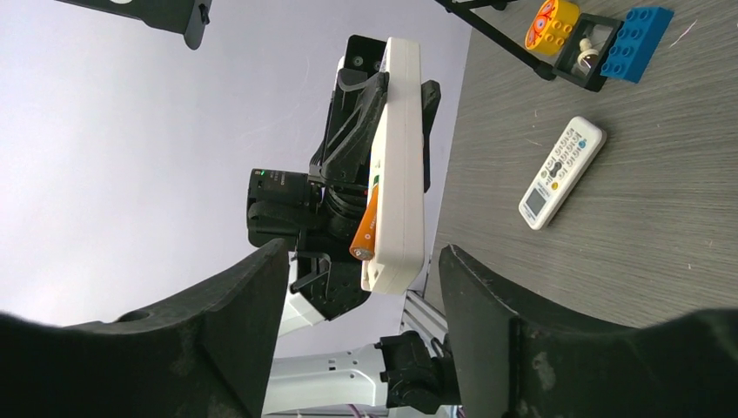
Is the blue brick at (641,30) more than 600 millimeters from the gripper's fingertips in a straight line?
Options: Yes | No
No
can you tell me if the face-up remote is down or up from the blue brick at (641,30) in the picture?
Options: down | up
down
Quick question: if the gripper goes left, does it move toward the face-up remote?
Options: Yes | No
No
